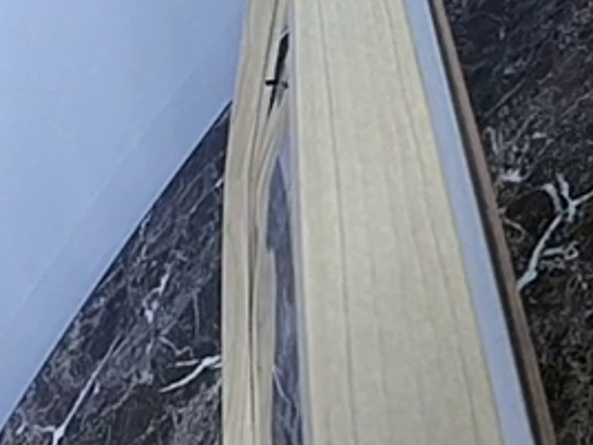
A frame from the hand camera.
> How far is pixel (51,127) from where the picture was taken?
0.647 m.
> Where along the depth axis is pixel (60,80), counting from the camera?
0.635 m.
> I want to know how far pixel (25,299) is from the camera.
0.686 m.
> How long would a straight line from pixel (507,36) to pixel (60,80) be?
0.377 m.
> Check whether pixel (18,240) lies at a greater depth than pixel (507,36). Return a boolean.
True
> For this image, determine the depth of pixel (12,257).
0.665 m.
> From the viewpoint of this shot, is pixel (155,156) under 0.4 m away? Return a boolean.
False
